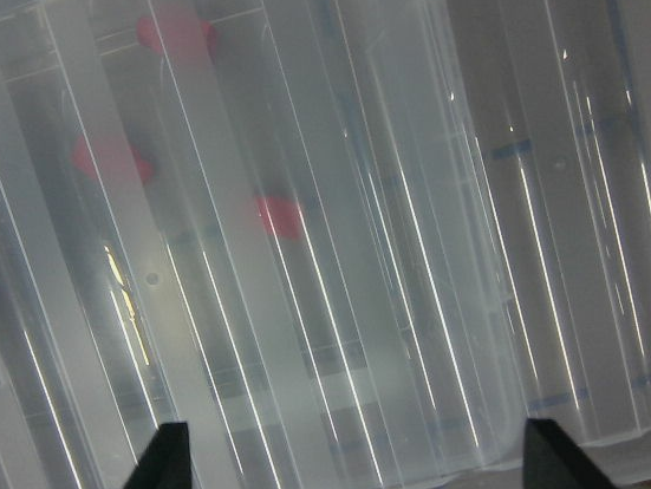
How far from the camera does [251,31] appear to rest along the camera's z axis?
0.320 metres

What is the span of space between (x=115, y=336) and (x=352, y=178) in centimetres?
18.0

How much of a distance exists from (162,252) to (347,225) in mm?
116

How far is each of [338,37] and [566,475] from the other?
0.266 metres

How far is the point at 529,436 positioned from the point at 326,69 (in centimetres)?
24.0

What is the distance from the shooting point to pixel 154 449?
12.9cm

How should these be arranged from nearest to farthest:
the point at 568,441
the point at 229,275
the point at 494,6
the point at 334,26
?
the point at 568,441
the point at 334,26
the point at 229,275
the point at 494,6

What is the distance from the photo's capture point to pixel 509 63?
467 millimetres

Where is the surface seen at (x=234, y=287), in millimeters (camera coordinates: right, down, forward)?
(-57, 27, 341)

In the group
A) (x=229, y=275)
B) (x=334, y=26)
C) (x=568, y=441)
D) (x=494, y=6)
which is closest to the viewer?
(x=568, y=441)

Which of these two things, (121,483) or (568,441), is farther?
(121,483)

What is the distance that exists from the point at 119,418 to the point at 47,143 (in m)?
0.180

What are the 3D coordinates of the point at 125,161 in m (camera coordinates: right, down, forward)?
(-0.122, -0.051, 0.331)

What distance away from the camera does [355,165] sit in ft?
1.077

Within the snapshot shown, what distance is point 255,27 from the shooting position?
31.9 cm

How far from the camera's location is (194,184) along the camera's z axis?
0.332m

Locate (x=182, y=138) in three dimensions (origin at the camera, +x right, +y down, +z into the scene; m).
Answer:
(-0.087, -0.064, 0.328)

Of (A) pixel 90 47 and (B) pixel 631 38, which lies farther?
(B) pixel 631 38

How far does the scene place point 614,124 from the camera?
1.556 feet

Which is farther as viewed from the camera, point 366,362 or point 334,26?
point 366,362

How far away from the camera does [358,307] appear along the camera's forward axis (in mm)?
342

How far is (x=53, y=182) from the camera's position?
332mm

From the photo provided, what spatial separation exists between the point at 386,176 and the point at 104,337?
204 millimetres
